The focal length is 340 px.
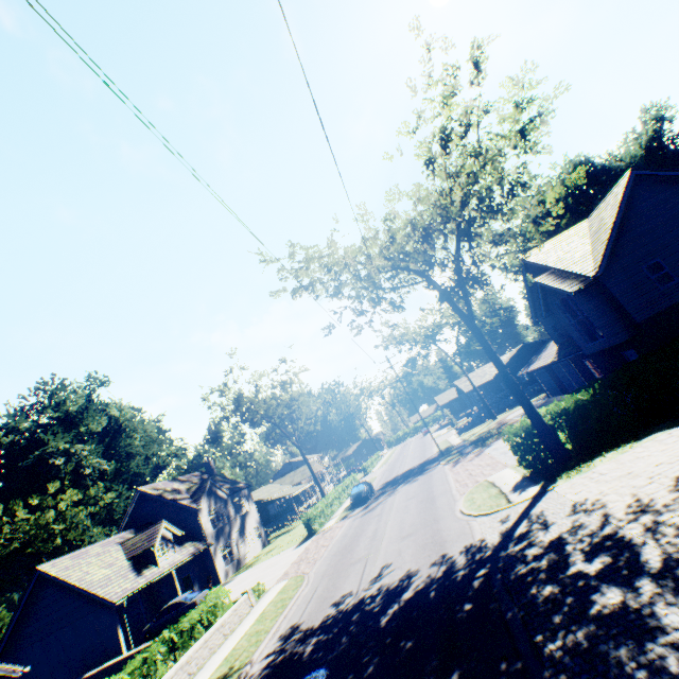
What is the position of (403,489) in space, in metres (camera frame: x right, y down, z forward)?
(5.42, 12.68, 28.67)

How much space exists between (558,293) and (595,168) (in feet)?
128

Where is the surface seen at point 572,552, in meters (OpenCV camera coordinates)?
(5.85, 5.35, 8.53)

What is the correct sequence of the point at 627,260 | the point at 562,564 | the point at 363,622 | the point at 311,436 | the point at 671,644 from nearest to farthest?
1. the point at 671,644
2. the point at 562,564
3. the point at 363,622
4. the point at 627,260
5. the point at 311,436

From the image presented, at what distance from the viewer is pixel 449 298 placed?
18781 mm

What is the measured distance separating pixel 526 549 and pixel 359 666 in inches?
217

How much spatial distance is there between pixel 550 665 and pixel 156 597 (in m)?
31.1

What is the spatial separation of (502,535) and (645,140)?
182 feet

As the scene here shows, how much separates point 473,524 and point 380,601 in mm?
4754

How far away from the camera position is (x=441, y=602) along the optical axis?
9.48 meters

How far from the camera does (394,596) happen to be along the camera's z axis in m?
11.2

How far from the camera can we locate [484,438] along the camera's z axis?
107 feet

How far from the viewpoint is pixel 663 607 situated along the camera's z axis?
580 centimetres

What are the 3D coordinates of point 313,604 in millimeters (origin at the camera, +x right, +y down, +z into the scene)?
(-1101, 11214, 14383)

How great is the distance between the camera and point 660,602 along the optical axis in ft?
19.5

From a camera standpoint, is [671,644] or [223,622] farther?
[223,622]

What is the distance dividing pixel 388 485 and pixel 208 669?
2458 cm

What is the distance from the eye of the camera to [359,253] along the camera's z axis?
21109mm

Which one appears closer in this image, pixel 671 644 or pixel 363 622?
pixel 671 644

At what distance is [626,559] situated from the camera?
736 cm

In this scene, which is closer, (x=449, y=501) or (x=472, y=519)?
(x=472, y=519)

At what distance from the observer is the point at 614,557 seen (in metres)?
7.60

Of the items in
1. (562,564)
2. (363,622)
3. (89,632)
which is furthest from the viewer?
(89,632)
